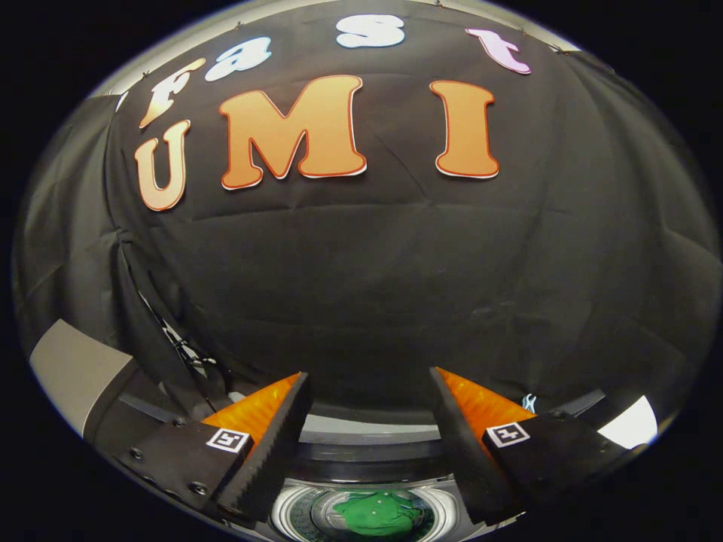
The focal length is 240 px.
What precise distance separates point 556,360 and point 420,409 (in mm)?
644

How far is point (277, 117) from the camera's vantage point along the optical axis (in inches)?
17.63

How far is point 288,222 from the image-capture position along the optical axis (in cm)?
57.3

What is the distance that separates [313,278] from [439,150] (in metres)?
0.486

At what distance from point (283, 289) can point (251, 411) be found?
59.9cm

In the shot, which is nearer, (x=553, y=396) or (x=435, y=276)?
(x=435, y=276)

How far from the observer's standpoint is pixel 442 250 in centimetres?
57.1

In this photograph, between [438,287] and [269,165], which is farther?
[438,287]

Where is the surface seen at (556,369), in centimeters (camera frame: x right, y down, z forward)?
(83.8, 48.2, 69.3)

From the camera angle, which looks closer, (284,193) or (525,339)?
(284,193)

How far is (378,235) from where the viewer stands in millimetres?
571

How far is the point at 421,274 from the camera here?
23.72 inches

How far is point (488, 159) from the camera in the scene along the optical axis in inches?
18.30

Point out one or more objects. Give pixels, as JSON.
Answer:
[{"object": "washing machine", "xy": [301, 512]}, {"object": "grey slanted panel", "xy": [77, 369]}]

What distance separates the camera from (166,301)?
0.776 m

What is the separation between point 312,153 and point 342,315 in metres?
0.500

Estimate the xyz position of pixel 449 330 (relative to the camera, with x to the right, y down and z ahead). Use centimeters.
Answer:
(26.2, 20.5, 67.3)

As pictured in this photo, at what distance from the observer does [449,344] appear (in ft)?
2.285
